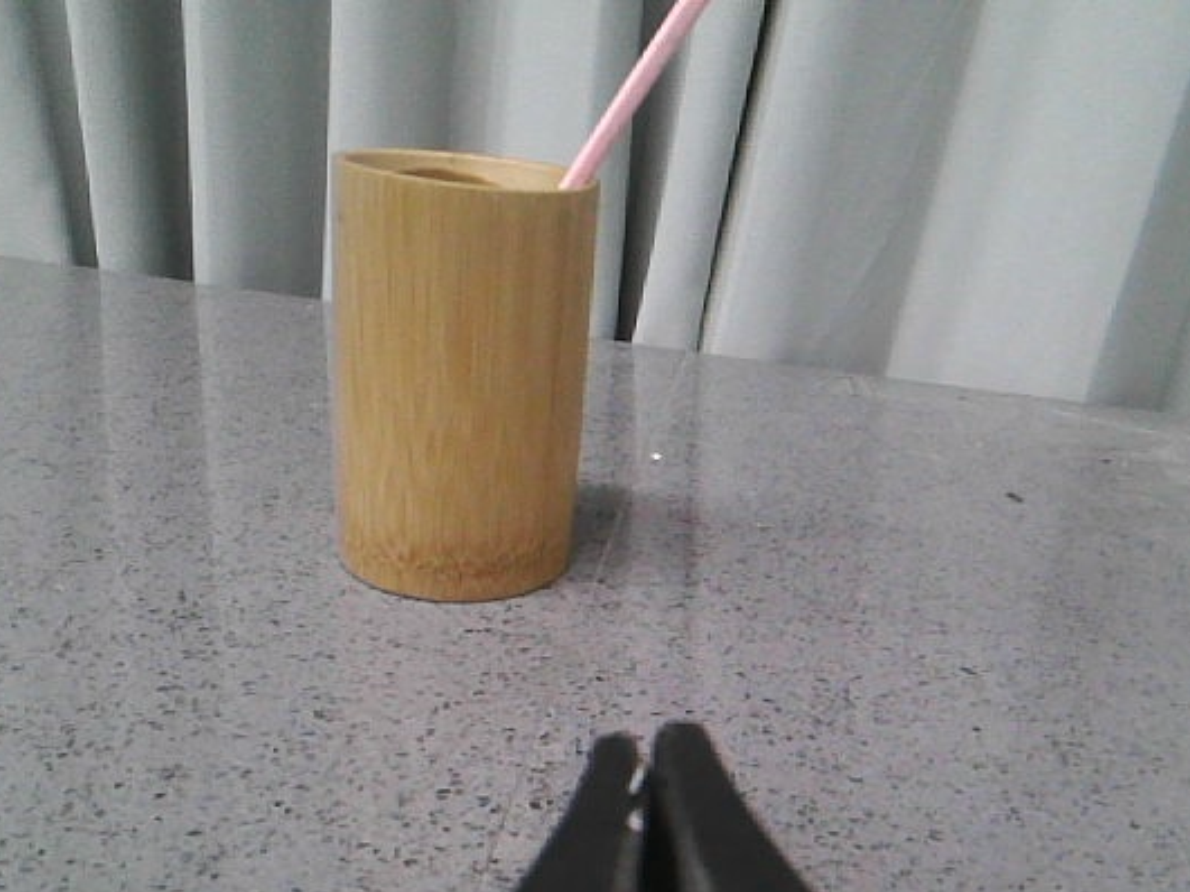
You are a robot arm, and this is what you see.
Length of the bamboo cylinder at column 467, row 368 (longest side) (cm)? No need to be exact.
Approximately 15 cm.
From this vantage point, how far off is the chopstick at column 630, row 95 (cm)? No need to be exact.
Looks like 33 cm.
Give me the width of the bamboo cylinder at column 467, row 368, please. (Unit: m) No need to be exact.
Around 0.08 m, I'd say.
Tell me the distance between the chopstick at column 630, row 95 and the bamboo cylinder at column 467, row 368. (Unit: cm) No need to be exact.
The distance is about 10 cm.
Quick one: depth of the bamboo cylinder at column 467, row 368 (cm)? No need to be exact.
Approximately 31 cm.
